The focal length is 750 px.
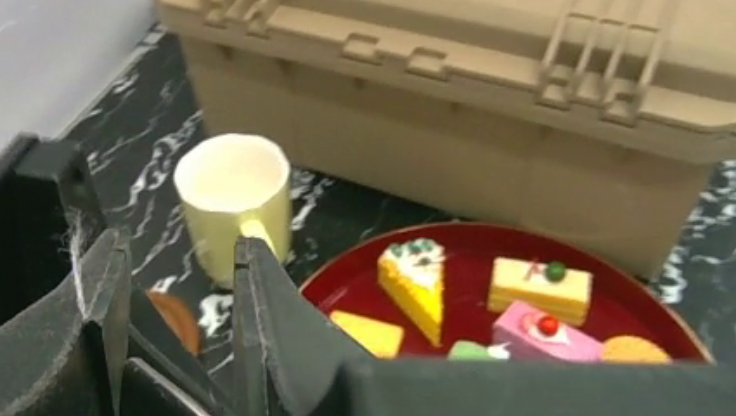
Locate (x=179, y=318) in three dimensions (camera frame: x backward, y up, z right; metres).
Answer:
(-0.580, -0.087, -0.149)

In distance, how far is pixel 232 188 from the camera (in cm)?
54.6

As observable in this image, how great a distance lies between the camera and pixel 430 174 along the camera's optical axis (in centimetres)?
63.0

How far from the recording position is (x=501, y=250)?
63.0 cm

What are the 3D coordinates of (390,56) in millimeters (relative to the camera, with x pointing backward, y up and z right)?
(-526, 105, 14)

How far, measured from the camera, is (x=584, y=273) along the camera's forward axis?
0.58m

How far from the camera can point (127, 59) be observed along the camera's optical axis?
838 millimetres

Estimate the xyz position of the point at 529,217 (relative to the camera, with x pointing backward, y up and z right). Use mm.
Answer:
(-618, -6, 121)

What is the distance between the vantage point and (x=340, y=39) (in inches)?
21.06

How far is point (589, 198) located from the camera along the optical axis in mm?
574

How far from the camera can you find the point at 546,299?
0.57 m

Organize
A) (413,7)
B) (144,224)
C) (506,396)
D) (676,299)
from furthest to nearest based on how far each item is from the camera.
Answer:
(144,224) > (676,299) > (413,7) > (506,396)

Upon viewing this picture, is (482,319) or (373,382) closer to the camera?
(373,382)

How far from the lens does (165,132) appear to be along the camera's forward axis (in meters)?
0.74

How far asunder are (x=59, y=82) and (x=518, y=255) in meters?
0.52

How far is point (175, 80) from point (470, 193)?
1.182ft

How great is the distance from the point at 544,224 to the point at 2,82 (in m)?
0.53

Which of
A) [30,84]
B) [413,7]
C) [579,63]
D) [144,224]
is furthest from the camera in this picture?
[30,84]

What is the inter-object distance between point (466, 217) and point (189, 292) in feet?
0.78

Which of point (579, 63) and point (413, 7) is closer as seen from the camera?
point (579, 63)

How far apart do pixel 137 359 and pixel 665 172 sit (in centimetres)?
42.3

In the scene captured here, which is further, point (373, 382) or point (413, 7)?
point (413, 7)

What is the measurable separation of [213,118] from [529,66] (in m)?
0.31
